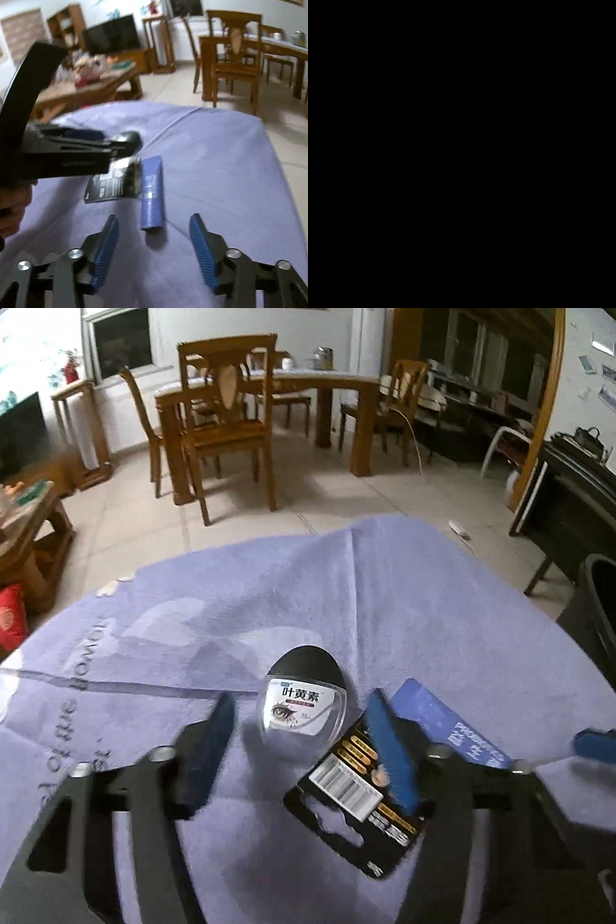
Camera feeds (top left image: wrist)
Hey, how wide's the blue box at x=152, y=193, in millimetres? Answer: Around 24 mm across.
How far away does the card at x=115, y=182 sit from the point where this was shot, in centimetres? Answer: Its depth is about 20.4 cm.
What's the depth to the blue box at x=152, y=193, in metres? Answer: Maybe 0.173 m.
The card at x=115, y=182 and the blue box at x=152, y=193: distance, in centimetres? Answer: Roughly 5.3 cm in a straight line.
